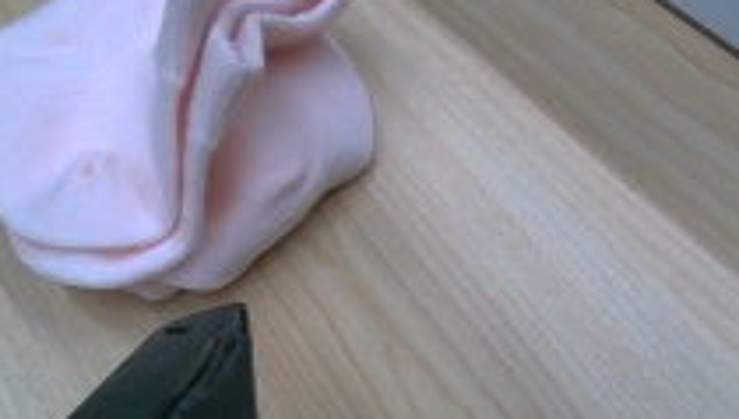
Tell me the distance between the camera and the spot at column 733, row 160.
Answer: The spot at column 733, row 160 has a depth from the camera of 7.0 inches.
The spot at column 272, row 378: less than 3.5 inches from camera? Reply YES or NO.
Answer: NO
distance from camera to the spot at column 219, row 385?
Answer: The estimated depth of the spot at column 219, row 385 from the camera is 3.2 inches.
